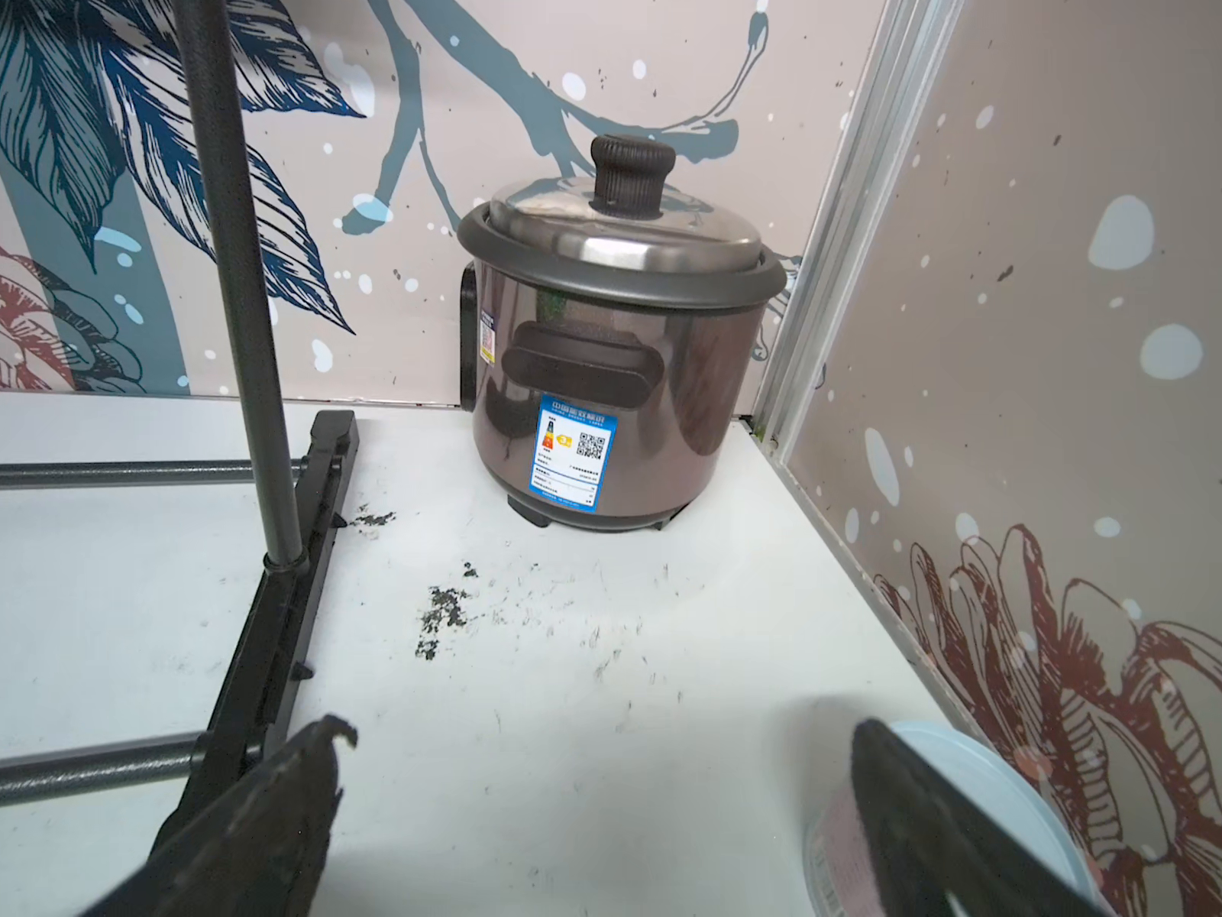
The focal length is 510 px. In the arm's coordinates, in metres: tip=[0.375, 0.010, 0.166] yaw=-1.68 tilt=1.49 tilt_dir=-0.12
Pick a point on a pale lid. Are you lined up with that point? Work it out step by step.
Pale lid: pixel (997, 791)
Spot straight below the gripper: below the picture
Error right in the picture ≈ 0.167 m
Error up in the picture ≈ 0.053 m
Picture right, in the arm's axes = (cos(yaw), sin(yaw)) = (cos(-1.68), sin(-1.68)) = (-0.109, -0.994)
Picture up, in the arm's axes = (-sin(yaw), cos(yaw)) = (0.994, -0.109)
Move = error right * picture right + error up * picture up = 0.167 * (-0.109, -0.994) + 0.053 * (0.994, -0.109) = (0.034, -0.172) m
Goal = tip + move = (0.375, 0.010) + (0.034, -0.172) = (0.409, -0.162) m
Length of the move = sqrt(0.034^2 + (-0.172)^2) = 0.175 m
Lined up (within 0.02 m)? 0.175 >= 0.02, so no
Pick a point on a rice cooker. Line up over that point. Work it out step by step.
Rice cooker: pixel (619, 341)
Spot straight below the gripper: below the picture
Error right in the picture ≈ 0.010 m
Error up in the picture ≈ 0.203 m
Picture right, in the arm's axes = (cos(yaw), sin(yaw)) = (cos(-1.68), sin(-1.68)) = (-0.109, -0.994)
Picture up, in the arm's axes = (-sin(yaw), cos(yaw)) = (0.994, -0.109)
Move = error right * picture right + error up * picture up = 0.010 * (-0.109, -0.994) + 0.203 * (0.994, -0.109) = (0.201, -0.032) m
Goal = tip + move = (0.375, 0.010) + (0.201, -0.032) = (0.576, -0.022) m
Length of the move = sqrt(0.201^2 + (-0.032)^2) = 0.204 m
Lined up before the move (within 0.02 m)? 0.204 >= 0.02, so no
